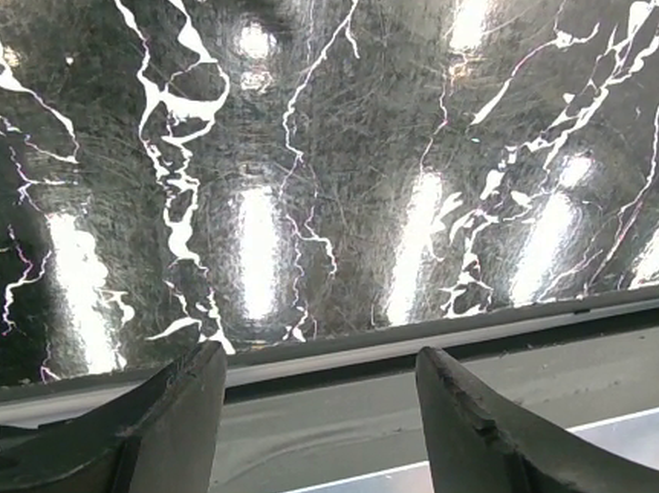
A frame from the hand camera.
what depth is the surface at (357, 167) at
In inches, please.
8.6in
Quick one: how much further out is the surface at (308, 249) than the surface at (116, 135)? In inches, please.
2.3in
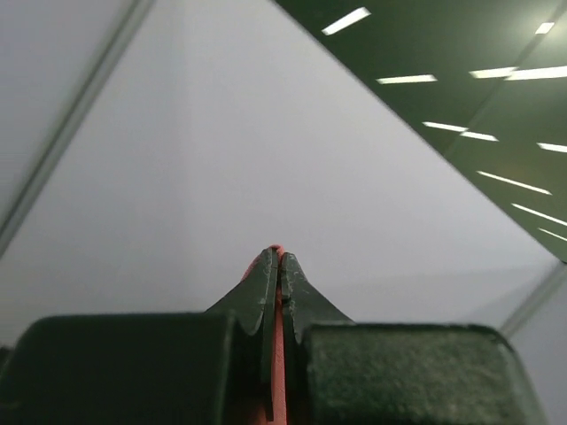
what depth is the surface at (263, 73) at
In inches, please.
26.3in
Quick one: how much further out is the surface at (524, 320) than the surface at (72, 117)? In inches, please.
13.3in
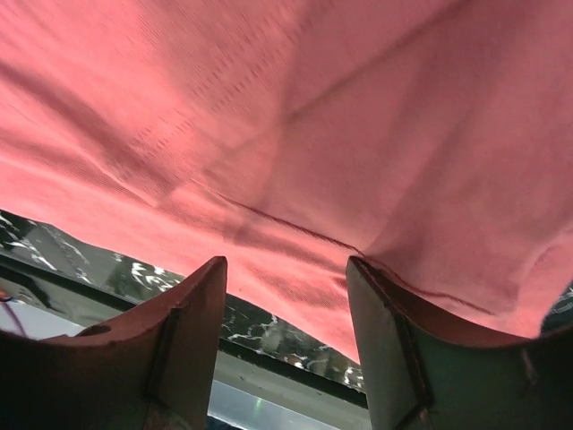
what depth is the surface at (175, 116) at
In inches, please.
4.4in
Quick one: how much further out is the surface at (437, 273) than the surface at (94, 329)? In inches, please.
2.1in
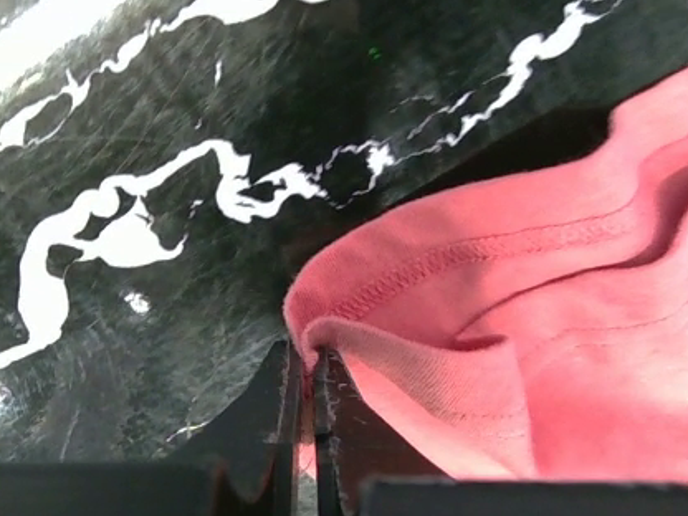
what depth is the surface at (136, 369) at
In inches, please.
6.3in
